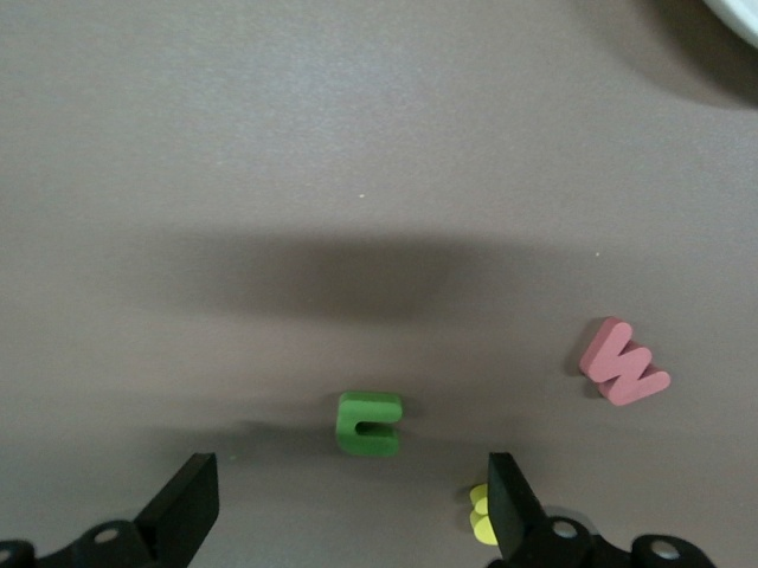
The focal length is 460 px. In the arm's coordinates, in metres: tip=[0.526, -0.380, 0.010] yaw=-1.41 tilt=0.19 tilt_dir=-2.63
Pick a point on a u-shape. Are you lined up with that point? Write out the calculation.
U-shape: at (370, 423)
Spot straight below the gripper: (353, 444)
Error right in the picture ≈ 0.007 m
Error up in the picture ≈ 0.004 m
Picture right, in the arm's axes = (cos(yaw), sin(yaw)) = (cos(-1.41), sin(-1.41)) = (0.160, -0.987)
Picture up, in the arm's axes = (-sin(yaw), cos(yaw)) = (0.987, 0.160)
Move = error right · picture right + error up · picture up = 0.007 · (0.160, -0.987) + 0.004 · (0.987, 0.160) = (0.005, -0.006) m
Goal = tip + move = (0.526, -0.380) + (0.005, -0.006) = (0.531, -0.386) m
Distance to move = √(0.005² + (-0.006)²) = 0.008 m
Lined up (within 0.02 m)? 0.008 < 0.02, so yes
